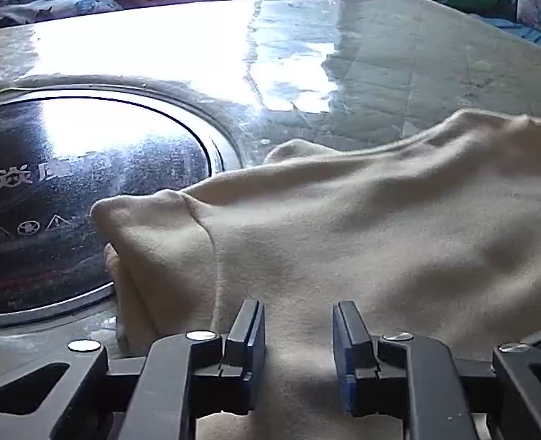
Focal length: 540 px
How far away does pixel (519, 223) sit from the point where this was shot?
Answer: 23.6 centimetres
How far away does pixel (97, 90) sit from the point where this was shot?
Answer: 39.7 centimetres
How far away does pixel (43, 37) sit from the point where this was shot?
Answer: 50.1 centimetres
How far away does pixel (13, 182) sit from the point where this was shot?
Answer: 28.6 centimetres
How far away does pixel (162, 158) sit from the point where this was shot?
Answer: 31.5 centimetres
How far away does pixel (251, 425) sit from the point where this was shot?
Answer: 14.5 centimetres
